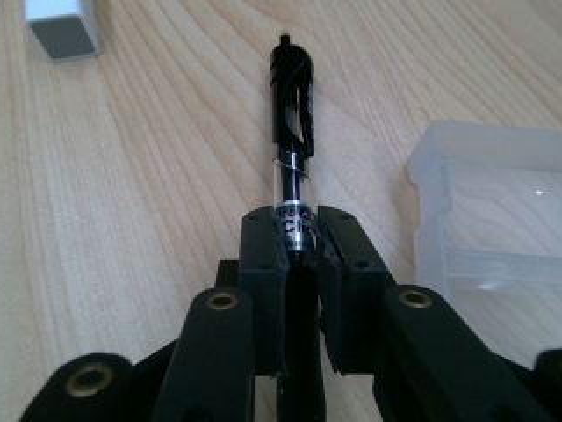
Query: distance camera the spot at (71, 60)
Reply in plain English.
Result: Judging by eye, the spot at (71, 60) is 14.4 centimeters from the camera.
Query: Tell me if the spot at (478, 282) is farther away than the spot at (271, 384). (yes/no)
Result: Yes
Query: What's the camera's distance to the spot at (216, 122)? Reply in plain English.
Result: The spot at (216, 122) appears at a camera distance of 13.7 centimeters.
Query: From where this photo was taken, how far away is the spot at (547, 324)? Reply in plain English.
Result: The spot at (547, 324) has a depth from the camera of 11.7 centimeters.
Query: I'd like the distance from the camera to the spot at (48, 298). Reply in plain English.
Result: Judging by eye, the spot at (48, 298) is 10.9 centimeters from the camera.
Query: how far away is the spot at (540, 343) from the camera in this shot
Reply in plain English.
Result: The image puts the spot at (540, 343) at a depth of 11.5 centimeters.
